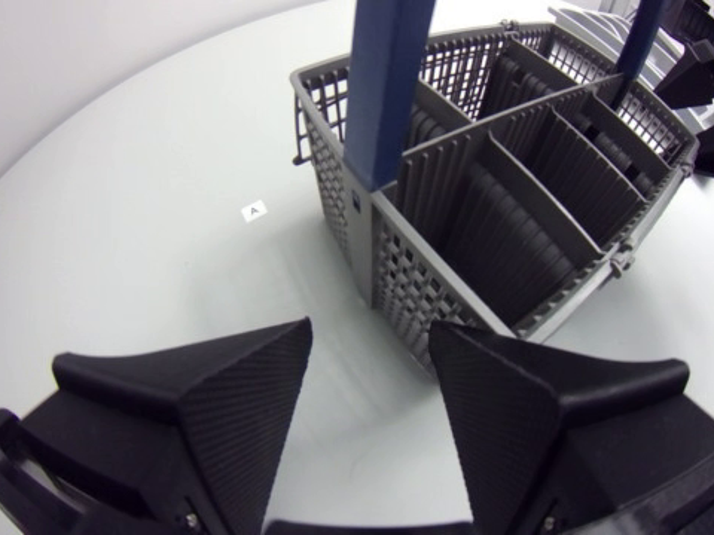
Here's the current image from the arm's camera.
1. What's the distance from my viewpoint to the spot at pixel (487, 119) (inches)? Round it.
5
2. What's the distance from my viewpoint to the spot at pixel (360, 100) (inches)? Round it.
4
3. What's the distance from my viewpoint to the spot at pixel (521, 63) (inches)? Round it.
7
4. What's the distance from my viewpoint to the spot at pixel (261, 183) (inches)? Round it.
10
